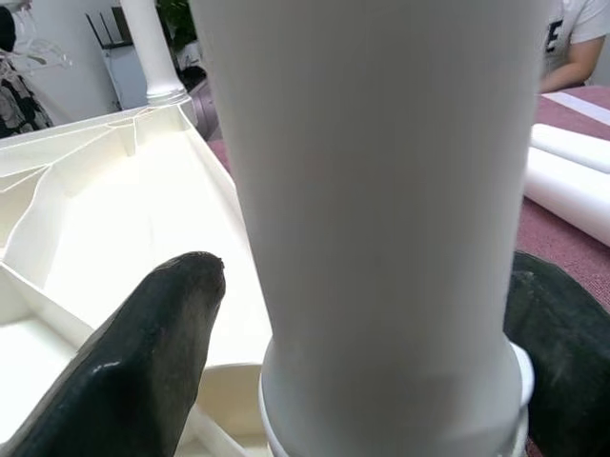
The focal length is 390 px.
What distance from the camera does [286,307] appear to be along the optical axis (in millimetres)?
61

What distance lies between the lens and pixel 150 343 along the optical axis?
6.1 cm

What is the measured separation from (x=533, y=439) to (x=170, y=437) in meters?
0.06

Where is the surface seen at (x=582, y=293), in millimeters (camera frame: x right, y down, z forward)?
(48, 12, 66)

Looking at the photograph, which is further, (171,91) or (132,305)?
(171,91)

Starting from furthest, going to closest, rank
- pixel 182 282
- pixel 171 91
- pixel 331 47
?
1. pixel 171 91
2. pixel 182 282
3. pixel 331 47

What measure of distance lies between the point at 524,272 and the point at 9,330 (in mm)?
204

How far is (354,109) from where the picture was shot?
0.05 m

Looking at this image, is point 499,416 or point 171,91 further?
point 171,91

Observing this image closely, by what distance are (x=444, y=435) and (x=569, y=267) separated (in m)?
0.19

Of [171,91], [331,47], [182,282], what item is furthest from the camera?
[171,91]

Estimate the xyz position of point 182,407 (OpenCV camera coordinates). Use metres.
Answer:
(-0.022, 0.033, 0.070)

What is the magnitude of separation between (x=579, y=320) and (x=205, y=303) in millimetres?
68

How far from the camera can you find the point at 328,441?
2.42 inches

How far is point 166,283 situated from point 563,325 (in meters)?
0.07

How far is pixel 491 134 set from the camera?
5.4cm

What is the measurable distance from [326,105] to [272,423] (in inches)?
2.14

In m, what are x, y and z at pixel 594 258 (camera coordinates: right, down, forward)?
(0.155, 0.018, 0.205)

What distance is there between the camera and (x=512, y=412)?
0.06 meters

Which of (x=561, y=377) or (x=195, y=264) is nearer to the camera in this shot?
(x=561, y=377)

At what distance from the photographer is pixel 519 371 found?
0.212 ft

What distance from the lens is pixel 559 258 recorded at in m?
0.21

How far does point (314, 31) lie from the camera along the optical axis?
4.8 cm
